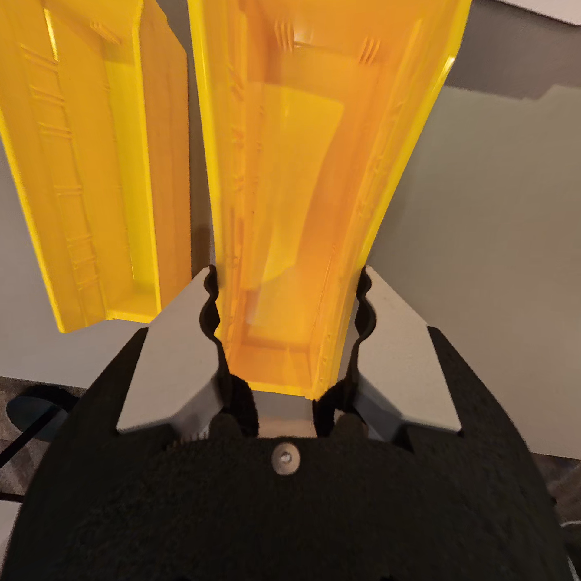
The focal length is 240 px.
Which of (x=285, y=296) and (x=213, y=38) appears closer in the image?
(x=213, y=38)

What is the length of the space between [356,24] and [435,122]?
147 mm

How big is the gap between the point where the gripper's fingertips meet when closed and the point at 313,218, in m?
0.090

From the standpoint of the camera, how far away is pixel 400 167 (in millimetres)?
118

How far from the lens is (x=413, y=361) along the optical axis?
0.075 m

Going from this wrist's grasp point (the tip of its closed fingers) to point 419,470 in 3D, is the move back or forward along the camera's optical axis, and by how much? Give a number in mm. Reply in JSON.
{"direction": "back", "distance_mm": 105}

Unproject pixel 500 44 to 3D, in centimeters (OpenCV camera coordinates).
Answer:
(18.9, -22.1, 21.9)

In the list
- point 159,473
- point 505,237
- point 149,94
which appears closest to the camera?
point 159,473

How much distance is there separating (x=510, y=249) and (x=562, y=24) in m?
0.201

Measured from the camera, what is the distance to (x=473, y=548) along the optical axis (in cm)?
3.9

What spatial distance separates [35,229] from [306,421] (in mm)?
477

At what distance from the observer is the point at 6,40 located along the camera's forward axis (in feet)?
0.539

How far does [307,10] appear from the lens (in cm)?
14.3

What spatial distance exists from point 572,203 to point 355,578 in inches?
16.04

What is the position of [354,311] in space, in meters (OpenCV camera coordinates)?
(0.088, 0.029, 0.333)

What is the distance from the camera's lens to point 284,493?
0.045m

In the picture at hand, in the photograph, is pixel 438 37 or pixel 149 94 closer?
pixel 438 37

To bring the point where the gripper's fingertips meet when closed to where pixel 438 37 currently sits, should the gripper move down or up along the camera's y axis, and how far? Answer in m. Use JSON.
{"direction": "up", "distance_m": 0.093}

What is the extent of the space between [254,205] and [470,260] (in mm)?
272

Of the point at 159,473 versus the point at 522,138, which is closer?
the point at 159,473

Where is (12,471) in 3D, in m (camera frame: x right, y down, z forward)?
(-1.902, 1.243, 1.670)

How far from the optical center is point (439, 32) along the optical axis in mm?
105

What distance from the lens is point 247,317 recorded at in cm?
25.5

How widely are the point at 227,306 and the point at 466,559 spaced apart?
153 millimetres

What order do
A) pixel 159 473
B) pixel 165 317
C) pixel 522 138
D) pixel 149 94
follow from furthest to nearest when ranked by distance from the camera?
pixel 522 138 → pixel 149 94 → pixel 165 317 → pixel 159 473

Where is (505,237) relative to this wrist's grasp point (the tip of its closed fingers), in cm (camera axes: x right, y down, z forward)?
(25.5, -4.8, 13.6)

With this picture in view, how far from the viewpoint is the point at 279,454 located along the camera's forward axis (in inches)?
2.03
